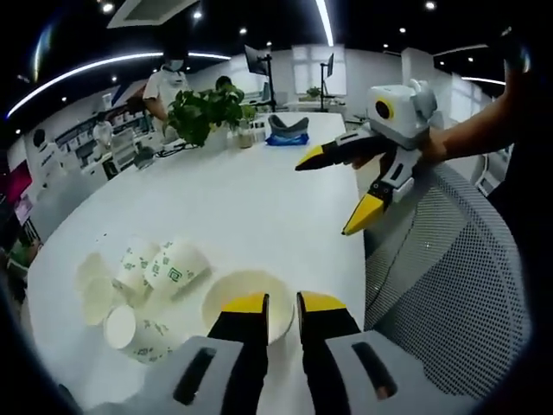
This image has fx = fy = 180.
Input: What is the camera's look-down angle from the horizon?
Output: around 36 degrees
